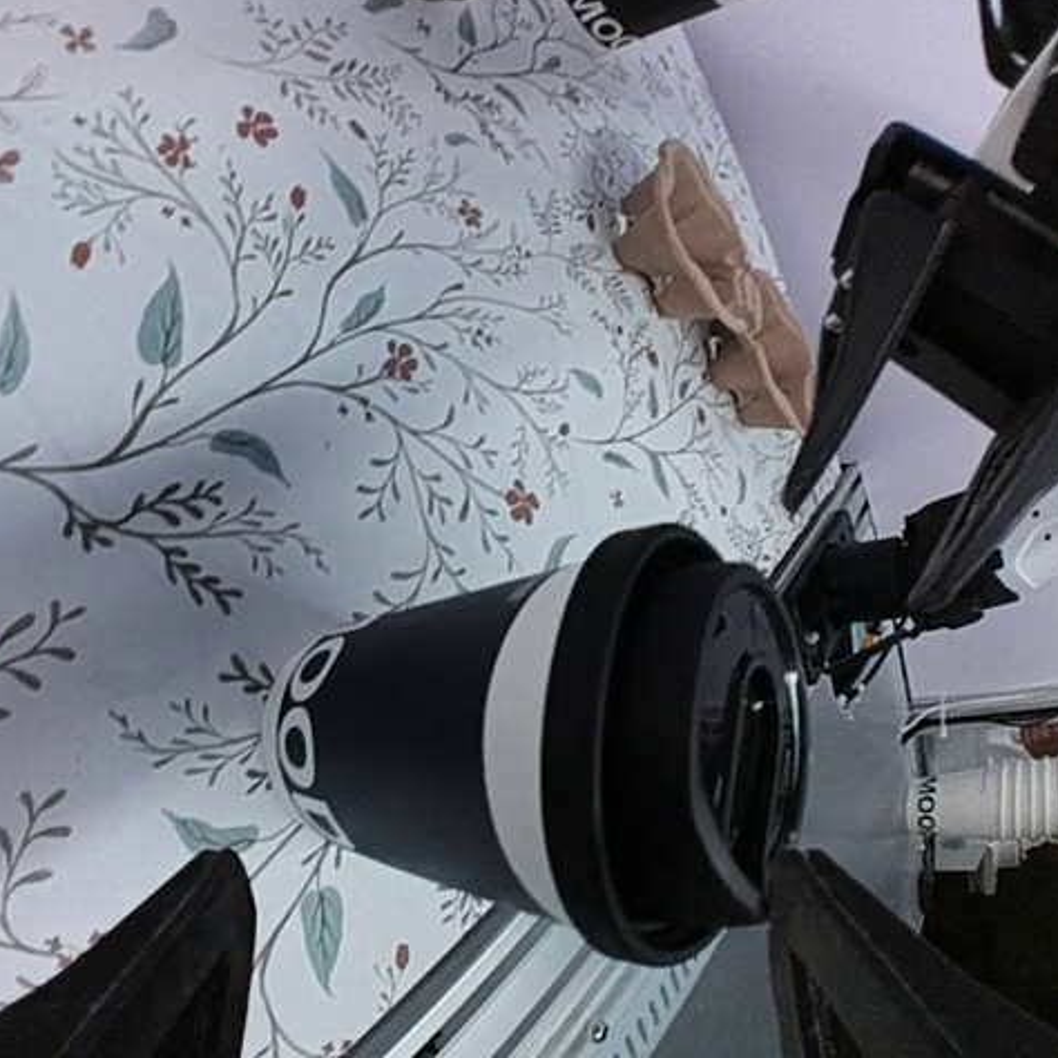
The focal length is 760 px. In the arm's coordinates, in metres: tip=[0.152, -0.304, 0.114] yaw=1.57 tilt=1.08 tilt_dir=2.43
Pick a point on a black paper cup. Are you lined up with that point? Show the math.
Black paper cup: at (568, 744)
Going straight down, the gripper lands at: (158, 807)
Gap right in the image ~ 0.014 m
Gap up in the image ~ 0.021 m
Image right, in the arm's axes = (cos(yaw), sin(yaw)) = (cos(1.57), sin(1.57)) = (0.001, 1.000)
Image up, in the arm's axes = (-sin(yaw), cos(yaw)) = (-1.000, 0.001)
Move = gap right * image right + gap up * image up = 0.014 * (0.001, 1.000) + 0.021 * (-1.000, 0.001) = (-0.021, 0.014) m
Goal = tip + move = (0.152, -0.304) + (-0.021, 0.014) = (0.131, -0.290) m
Length of the move = sqrt((-0.021)**2 + 0.014**2) = 0.025 m
Lined up (within 0.02 m)? 0.025 >= 0.02, so no
